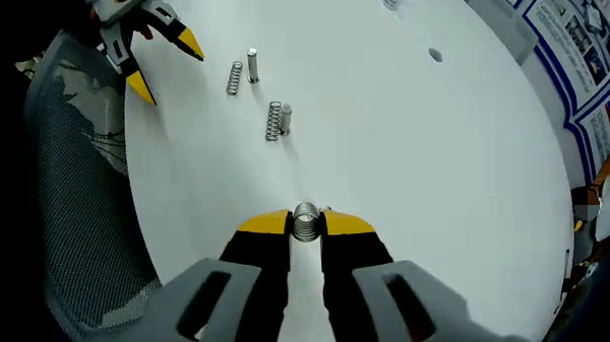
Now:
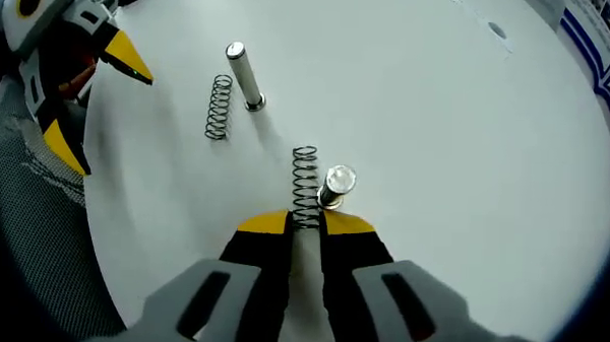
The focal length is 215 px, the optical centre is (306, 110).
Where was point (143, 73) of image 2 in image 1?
[199, 54]
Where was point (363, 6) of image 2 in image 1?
[329, 30]
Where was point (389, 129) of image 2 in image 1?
[323, 103]
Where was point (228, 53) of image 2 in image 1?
[248, 53]
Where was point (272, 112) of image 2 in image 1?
[263, 85]
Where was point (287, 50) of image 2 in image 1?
[275, 53]
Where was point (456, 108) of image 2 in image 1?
[370, 99]
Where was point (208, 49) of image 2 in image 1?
[228, 43]
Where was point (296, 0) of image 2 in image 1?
[287, 19]
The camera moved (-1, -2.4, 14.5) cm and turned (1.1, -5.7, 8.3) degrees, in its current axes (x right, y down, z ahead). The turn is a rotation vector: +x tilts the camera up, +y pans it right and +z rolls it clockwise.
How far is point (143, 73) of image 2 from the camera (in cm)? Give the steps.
Match in image 1: (199, 54)
Lens distortion: too large to triangulate
Depth ≈ 11.2 cm
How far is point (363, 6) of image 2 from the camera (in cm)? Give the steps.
Match in image 1: (329, 30)
Lens distortion: too large to triangulate
Depth ≈ 23.4 cm
